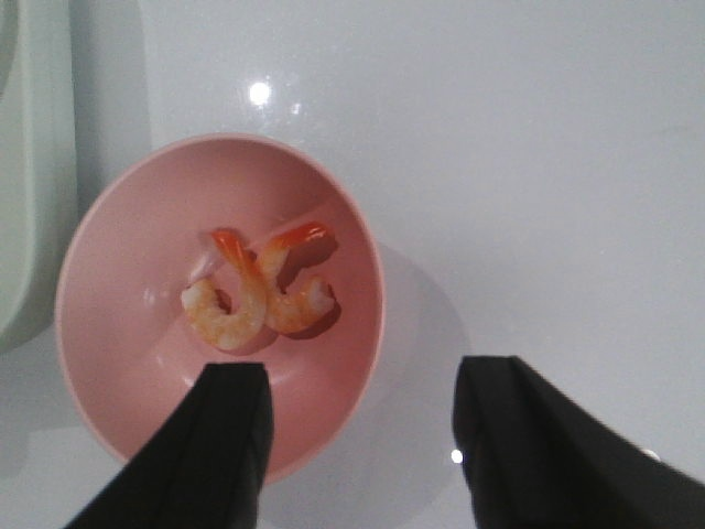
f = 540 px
please estimate depth for pixel x=332, y=220
Give it in cm. A rough figure will do. Use a full sentence.
=> Pixel x=332, y=220 lies at roughly 22 centimetres from the camera.
What is the depth value of pixel x=669, y=144 in cm? A rough figure will do. Use a full sentence.
=> The depth at pixel x=669, y=144 is 23 centimetres.
At what distance from the camera does pixel x=41, y=423 appear in cm? A rough figure will do. Use a full sentence.
=> As far as I can tell, pixel x=41, y=423 is 28 centimetres from the camera.
Depth estimate for pixel x=213, y=445, please. Give it in cm. A rough figure will do. Use a full sentence.
=> Pixel x=213, y=445 has a depth from the camera of 8 centimetres.
need distance pixel x=243, y=189 to pixel x=669, y=144
Give it in cm. A rough figure will do. Use a full sentence.
=> A straight line from pixel x=243, y=189 to pixel x=669, y=144 would be 18 centimetres long.
Depth to pixel x=243, y=189, please. Give it in cm. A rough figure will do. Use a full sentence.
=> From the viewpoint of this photo, pixel x=243, y=189 is 23 centimetres away.
If I'm looking through this camera, how far away is pixel x=683, y=208 in cm? A rough figure will do. Use a full sentence.
=> The depth of pixel x=683, y=208 is 23 centimetres.
In this photo, does pixel x=513, y=409 lie less than 4 centimetres from the point the shot was taken from? Answer yes or no.
=> No
